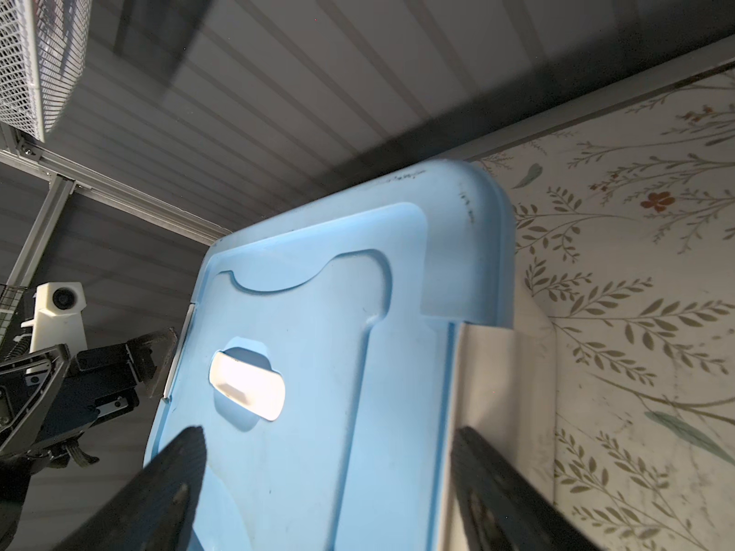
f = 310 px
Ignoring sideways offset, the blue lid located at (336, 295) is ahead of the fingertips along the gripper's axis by 3.1 inches.
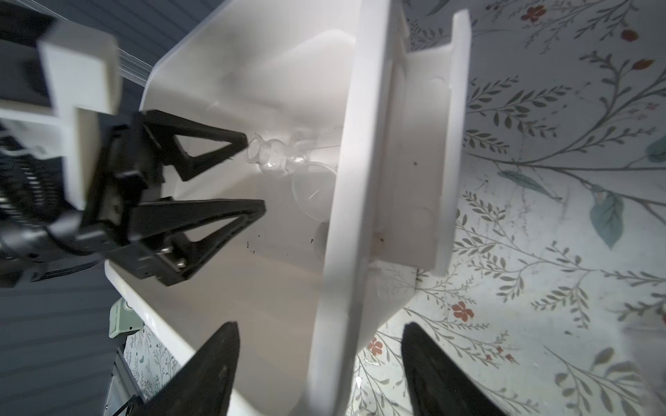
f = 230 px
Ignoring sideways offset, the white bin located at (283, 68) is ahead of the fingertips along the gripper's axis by 7.7 inches.
